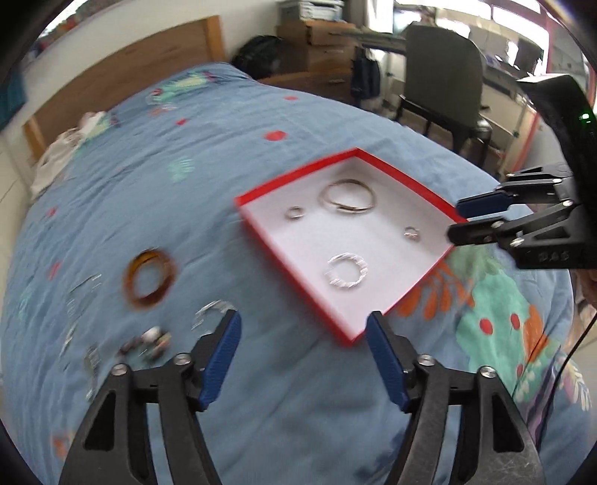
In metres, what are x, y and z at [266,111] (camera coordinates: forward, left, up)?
(0.529, 0.099, 0.385)

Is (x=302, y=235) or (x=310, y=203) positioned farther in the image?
(x=310, y=203)

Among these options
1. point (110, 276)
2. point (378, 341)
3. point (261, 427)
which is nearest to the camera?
point (378, 341)

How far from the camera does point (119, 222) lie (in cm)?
30.1

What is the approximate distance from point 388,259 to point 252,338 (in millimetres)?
164

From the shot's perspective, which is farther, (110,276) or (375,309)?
(110,276)

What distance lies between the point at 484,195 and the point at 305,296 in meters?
0.188

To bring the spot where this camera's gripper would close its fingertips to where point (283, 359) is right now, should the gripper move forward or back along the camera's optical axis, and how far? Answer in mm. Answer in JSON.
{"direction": "forward", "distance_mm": 54}

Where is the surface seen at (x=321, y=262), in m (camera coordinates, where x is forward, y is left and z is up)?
(0.246, -0.020, -0.008)

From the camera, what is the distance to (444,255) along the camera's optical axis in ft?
0.661

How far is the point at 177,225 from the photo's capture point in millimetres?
284

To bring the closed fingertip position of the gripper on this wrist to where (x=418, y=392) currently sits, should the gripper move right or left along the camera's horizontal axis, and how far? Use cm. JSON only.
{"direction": "right", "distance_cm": 3.8}

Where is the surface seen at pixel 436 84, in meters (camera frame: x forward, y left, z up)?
(0.669, -0.584, 0.743)

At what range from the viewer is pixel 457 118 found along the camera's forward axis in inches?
27.65

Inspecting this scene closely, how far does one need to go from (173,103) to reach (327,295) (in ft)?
3.564

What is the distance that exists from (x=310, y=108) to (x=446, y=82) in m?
0.679

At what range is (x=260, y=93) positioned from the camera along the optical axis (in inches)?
26.92

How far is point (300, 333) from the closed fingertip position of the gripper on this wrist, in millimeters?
75

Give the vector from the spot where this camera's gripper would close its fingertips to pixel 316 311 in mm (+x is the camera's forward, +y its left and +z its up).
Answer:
(70, -12, -16)

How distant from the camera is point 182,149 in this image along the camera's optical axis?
434 mm

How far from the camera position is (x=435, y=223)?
0.267 meters

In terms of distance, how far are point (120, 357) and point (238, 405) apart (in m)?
0.152

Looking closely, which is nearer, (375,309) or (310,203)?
(375,309)

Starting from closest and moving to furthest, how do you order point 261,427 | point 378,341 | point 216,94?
point 378,341 → point 261,427 → point 216,94

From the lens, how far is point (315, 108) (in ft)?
1.739

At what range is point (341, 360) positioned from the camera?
0.181 metres

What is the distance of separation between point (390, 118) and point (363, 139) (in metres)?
1.598
